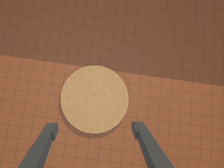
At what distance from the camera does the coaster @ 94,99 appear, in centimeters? ~21.5 cm.
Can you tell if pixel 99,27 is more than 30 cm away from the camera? No.
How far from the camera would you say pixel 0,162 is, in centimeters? ~19.1 cm.
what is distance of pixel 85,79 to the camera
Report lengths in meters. ~0.217 m.
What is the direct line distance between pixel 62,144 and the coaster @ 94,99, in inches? ~2.8 in.
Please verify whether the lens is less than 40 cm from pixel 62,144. Yes.
